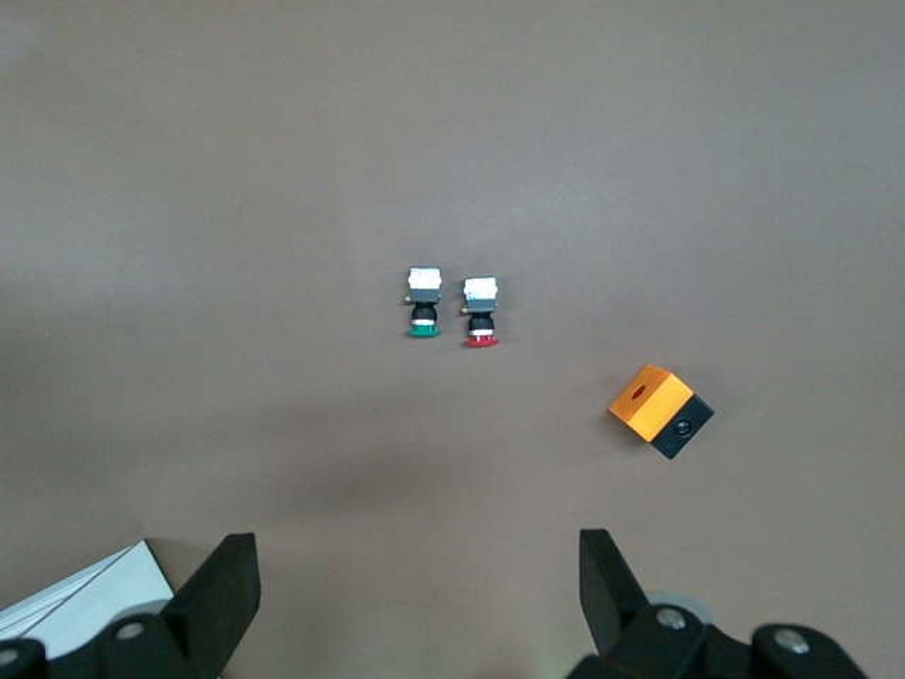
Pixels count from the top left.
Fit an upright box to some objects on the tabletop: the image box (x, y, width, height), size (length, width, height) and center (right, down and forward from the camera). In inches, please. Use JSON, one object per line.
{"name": "orange and black block", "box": [609, 365, 105, 95], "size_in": [2.9, 2.8, 3.0], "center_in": [9.0, 3.0, 24.2]}

